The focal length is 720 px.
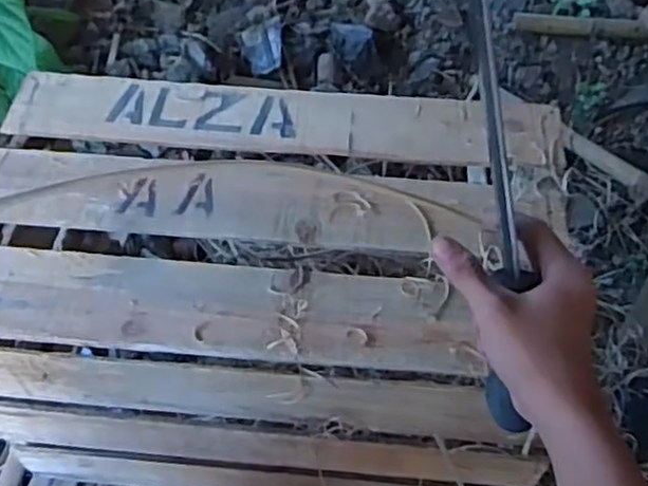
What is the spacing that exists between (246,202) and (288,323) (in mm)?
144

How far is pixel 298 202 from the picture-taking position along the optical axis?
699 millimetres

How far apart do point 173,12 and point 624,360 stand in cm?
108.8

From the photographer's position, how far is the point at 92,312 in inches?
24.87

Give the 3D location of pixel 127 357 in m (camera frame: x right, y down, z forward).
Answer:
(-0.169, 0.099, 0.615)

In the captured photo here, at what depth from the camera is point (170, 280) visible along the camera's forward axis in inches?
25.50

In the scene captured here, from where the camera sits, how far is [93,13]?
148.8 centimetres

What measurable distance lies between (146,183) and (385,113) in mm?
260

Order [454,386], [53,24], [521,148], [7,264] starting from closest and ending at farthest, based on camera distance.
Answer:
1. [454,386]
2. [7,264]
3. [521,148]
4. [53,24]

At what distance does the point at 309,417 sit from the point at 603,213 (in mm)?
731

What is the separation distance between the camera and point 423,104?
78.6 centimetres

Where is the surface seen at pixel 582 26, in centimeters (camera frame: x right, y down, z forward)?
(48.6, -40.4, 138.1)

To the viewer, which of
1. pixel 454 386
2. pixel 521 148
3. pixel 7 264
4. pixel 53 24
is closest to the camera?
pixel 454 386

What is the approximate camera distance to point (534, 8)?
147.0 cm

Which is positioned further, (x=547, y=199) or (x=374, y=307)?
(x=547, y=199)

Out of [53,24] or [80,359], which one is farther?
[53,24]

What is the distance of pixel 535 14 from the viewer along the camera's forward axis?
56.18 inches

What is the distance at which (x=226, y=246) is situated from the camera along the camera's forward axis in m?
1.120

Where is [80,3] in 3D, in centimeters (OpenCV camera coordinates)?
(-48.8, -47.8, 147.2)

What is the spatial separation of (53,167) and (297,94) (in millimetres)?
268

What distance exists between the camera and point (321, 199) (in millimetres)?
702

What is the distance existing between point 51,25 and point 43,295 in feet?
3.255

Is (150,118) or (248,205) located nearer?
(248,205)
